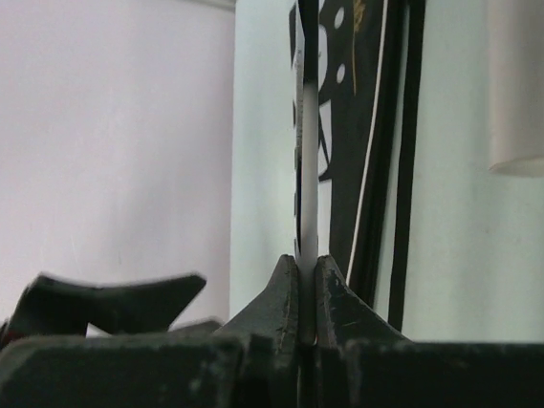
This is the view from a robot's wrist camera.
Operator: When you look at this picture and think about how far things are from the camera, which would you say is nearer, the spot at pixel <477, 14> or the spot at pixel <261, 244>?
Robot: The closer one is the spot at pixel <477, 14>.
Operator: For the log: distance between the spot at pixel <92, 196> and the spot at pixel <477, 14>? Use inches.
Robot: Just about 28.1 inches.
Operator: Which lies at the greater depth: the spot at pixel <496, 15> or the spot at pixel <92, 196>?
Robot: The spot at pixel <92, 196> is more distant.
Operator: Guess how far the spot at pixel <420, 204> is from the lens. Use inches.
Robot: Around 13.2 inches.
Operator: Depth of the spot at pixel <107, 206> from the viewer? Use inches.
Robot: Somewhere near 31.8 inches.
